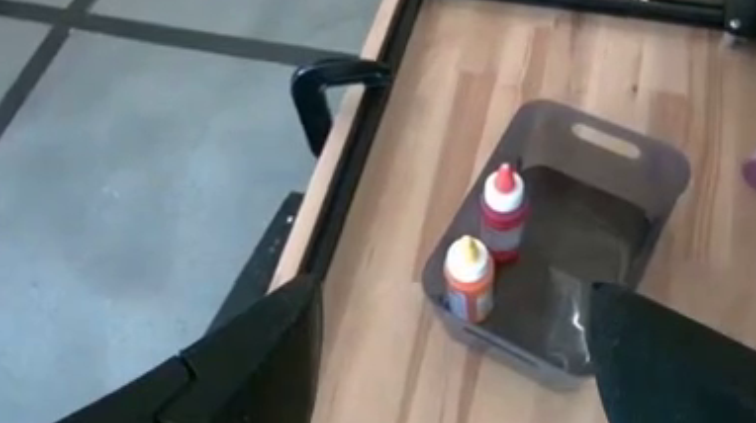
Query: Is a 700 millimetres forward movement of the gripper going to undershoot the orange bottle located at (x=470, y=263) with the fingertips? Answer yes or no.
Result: No.
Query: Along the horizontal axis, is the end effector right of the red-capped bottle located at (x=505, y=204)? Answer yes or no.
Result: No.
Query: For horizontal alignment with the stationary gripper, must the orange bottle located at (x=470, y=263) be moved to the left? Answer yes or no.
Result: Yes.
